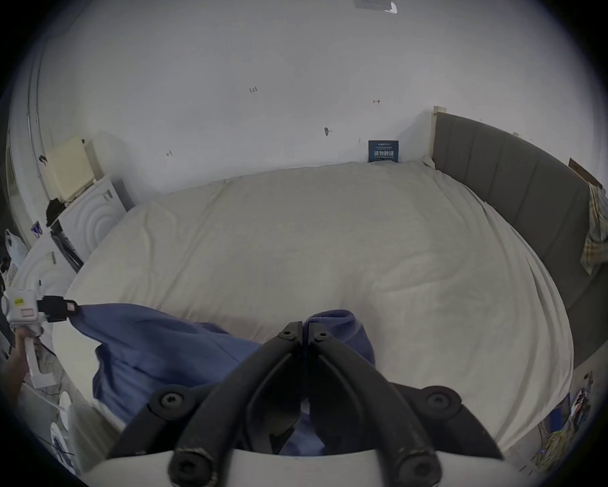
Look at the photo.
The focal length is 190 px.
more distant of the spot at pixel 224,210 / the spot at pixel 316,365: The spot at pixel 224,210
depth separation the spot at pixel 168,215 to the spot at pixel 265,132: 13 centimeters
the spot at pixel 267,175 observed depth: 91 centimeters
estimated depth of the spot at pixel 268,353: 8 centimeters
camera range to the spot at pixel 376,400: 4 centimeters
